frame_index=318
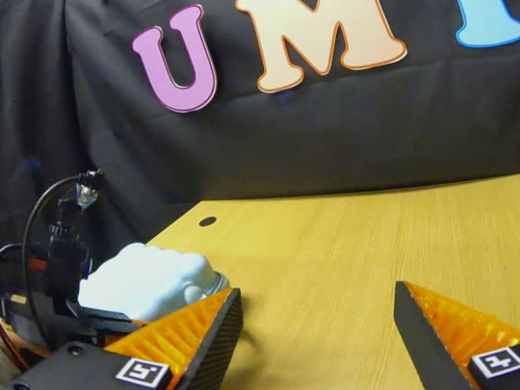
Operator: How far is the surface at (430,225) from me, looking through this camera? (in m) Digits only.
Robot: 0.560
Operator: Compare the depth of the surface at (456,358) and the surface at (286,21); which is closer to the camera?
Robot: surface at (456,358)
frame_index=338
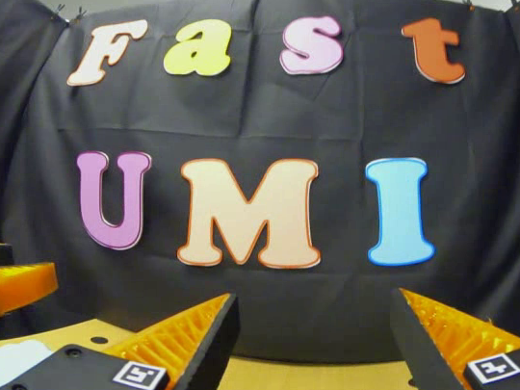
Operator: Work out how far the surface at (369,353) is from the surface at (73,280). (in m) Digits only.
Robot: 0.880
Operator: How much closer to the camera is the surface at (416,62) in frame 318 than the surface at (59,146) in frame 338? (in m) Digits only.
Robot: 0.307
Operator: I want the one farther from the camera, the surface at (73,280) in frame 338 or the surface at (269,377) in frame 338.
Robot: surface at (73,280) in frame 338
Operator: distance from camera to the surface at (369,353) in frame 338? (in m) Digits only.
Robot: 0.673
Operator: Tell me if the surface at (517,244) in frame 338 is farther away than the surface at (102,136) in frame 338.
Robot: No.
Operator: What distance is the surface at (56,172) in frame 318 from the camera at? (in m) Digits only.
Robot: 0.900
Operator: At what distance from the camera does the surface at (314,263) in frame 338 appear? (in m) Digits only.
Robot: 0.713
